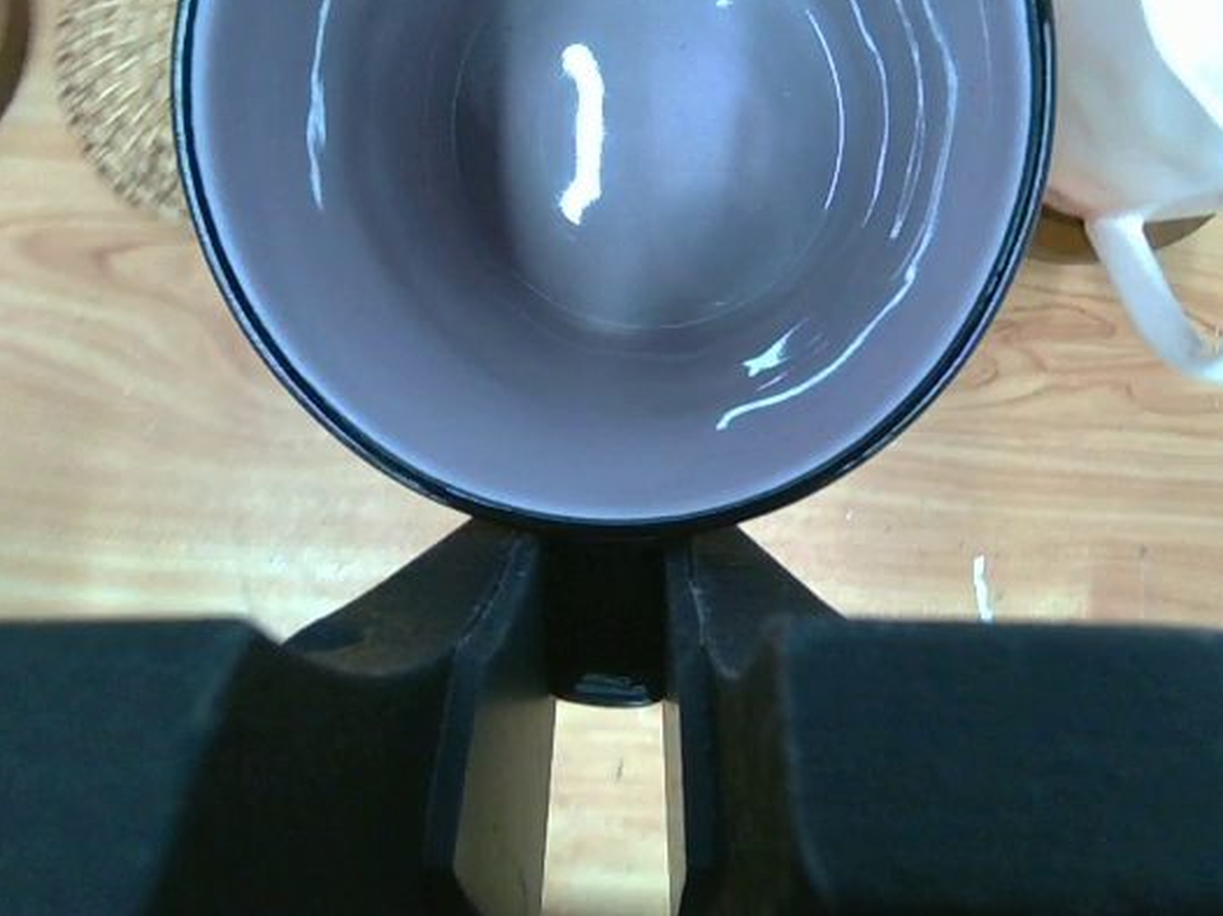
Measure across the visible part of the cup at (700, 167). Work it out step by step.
Physical size: about 9.0 cm
Opposite edges: (184, 167), (1045, 167)
Size in the image = 1045 - 184 = 861 px
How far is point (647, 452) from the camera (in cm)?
10.4
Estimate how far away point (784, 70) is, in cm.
12.0
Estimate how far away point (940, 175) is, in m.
0.10
